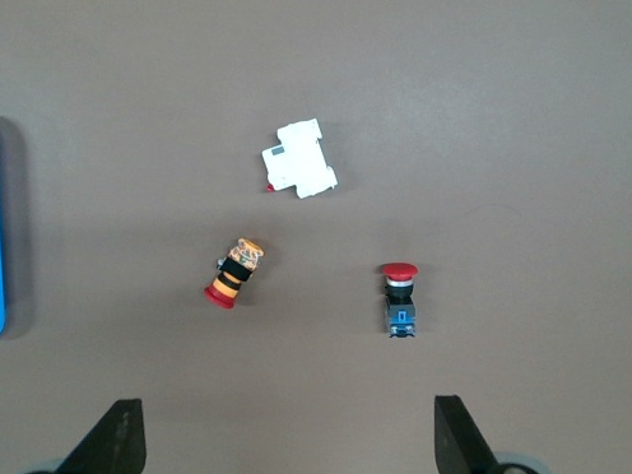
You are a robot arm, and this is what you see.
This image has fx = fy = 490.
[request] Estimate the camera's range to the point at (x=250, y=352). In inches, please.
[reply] 23.3
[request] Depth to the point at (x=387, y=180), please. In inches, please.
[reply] 21.8
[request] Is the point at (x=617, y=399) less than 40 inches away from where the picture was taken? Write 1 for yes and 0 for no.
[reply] 1
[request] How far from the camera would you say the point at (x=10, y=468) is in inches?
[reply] 24.7
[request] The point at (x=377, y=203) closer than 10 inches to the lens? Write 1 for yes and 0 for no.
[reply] 0
